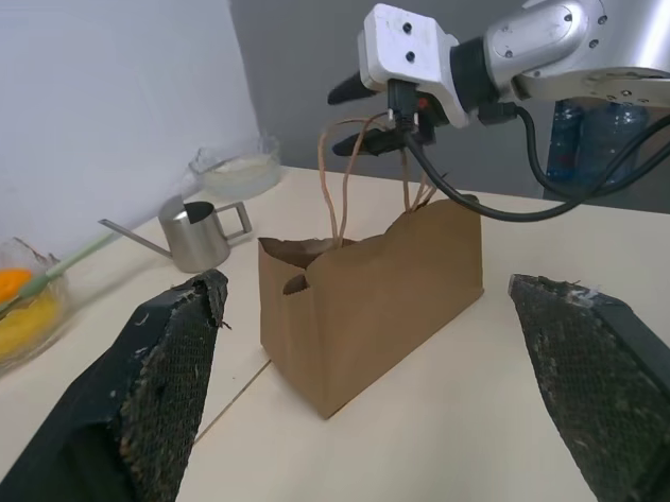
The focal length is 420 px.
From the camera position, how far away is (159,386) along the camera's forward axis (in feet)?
0.217

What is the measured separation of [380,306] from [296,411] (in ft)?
0.375

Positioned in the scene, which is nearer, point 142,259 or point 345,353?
point 345,353

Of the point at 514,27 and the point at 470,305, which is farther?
the point at 470,305

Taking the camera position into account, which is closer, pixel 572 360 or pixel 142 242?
pixel 572 360

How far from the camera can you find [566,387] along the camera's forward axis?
0.080m

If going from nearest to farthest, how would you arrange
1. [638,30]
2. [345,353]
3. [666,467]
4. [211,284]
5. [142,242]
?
[666,467]
[211,284]
[638,30]
[345,353]
[142,242]

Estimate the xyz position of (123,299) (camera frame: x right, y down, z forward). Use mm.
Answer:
(-267, 62, 522)

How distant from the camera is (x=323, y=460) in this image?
1.016ft

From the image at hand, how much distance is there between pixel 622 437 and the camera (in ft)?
0.215

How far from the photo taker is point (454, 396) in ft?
1.120

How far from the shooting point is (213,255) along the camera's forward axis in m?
0.563

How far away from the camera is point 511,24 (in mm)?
266

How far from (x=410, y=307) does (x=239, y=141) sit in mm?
701

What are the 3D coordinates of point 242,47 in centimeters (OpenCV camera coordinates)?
(-20.0, -44.1, 89.8)

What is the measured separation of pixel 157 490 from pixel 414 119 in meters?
0.256

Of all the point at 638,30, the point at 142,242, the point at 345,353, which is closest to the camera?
the point at 638,30

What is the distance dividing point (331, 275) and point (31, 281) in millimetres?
392

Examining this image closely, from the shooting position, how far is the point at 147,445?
0.062m

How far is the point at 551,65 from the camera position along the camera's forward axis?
261 millimetres

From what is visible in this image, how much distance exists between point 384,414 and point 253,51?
820mm

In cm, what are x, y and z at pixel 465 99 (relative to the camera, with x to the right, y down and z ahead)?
(9.1, -10.6, 29.2)

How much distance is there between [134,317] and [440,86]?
0.849 feet
